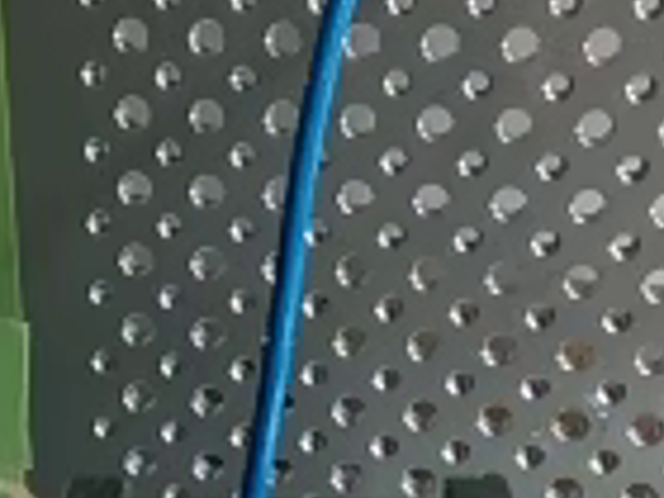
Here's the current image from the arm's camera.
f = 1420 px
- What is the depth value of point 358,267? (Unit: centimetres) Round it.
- 39 cm, roughly.
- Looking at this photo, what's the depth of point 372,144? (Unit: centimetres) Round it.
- The depth is 38 cm.
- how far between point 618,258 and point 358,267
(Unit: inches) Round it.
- About 3 in, straight-line.
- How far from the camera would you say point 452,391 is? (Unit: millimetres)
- Point 452,391 sits about 392 mm away.
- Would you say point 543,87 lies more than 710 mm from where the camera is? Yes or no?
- No.
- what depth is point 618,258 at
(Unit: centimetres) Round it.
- 38 cm, roughly.
